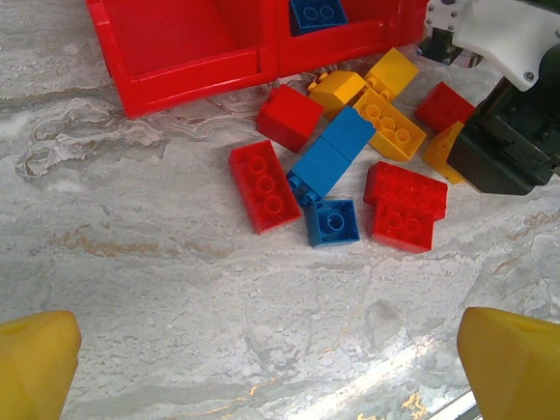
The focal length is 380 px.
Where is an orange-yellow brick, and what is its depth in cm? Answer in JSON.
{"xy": [397, 139], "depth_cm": 31.4}
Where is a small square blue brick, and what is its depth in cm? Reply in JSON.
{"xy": [350, 130], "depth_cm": 29.6}
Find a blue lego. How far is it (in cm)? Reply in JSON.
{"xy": [330, 219], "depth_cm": 28.5}
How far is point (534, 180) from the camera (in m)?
0.242
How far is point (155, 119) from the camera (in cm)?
29.8
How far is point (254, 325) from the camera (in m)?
0.267
